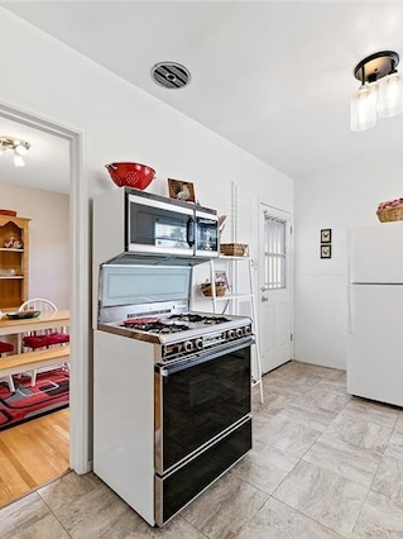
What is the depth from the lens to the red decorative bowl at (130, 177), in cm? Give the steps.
Opposite edges: (105, 167), (155, 174)
Real size across the view ≈ 32.2 cm
Size in pixels = √((155 - 105)² + (174 - 167)²) = 50 px
Focal length ≈ 300 px
Distance = focal length · real size / size in pixels = 300 · 32.2 / 50 = 193.2 cm
